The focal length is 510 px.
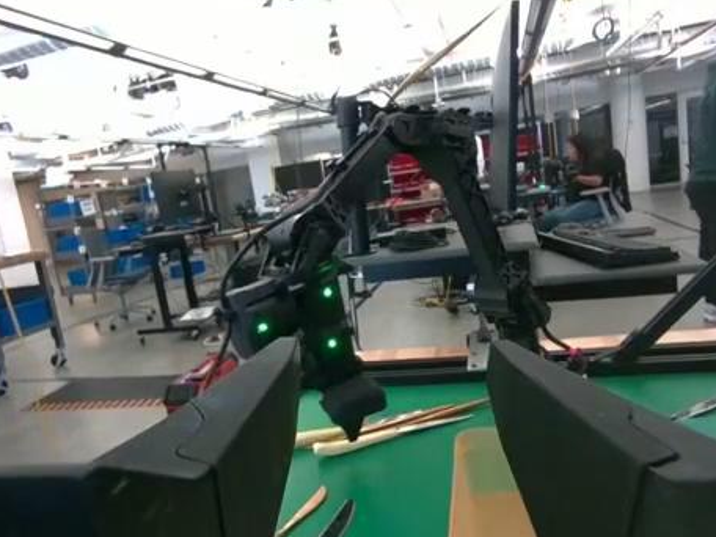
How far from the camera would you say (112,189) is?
4806 mm

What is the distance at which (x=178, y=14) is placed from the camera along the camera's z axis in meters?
4.058

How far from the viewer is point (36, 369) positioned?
384.4 cm

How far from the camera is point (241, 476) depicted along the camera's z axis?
2.61 inches

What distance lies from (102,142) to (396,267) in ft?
15.559

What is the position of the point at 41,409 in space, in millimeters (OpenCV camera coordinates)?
(-2002, 888, 3144)

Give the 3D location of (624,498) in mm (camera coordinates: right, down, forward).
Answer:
(33, 28, 63)

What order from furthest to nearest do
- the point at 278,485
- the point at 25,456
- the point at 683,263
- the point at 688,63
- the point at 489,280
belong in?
1. the point at 688,63
2. the point at 25,456
3. the point at 683,263
4. the point at 489,280
5. the point at 278,485

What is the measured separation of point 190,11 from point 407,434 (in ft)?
14.460

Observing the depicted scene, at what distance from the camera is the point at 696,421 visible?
0.582m

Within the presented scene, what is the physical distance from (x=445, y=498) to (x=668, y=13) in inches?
199.39

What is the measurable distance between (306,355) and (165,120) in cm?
509.1

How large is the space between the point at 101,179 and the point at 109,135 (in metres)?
0.441

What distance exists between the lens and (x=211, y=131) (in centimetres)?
512.2

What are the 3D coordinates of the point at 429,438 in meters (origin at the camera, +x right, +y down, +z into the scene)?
(0.089, 0.212, 0.634)

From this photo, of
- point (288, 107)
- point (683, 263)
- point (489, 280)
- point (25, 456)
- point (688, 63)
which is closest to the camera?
point (489, 280)

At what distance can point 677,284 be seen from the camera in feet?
3.611

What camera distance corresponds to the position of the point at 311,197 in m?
0.556

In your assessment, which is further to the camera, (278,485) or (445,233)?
(445,233)

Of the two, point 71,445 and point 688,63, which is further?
point 688,63

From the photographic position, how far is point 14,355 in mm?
4101

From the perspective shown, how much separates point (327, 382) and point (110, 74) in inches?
206.65

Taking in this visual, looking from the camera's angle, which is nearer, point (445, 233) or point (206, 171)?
point (445, 233)
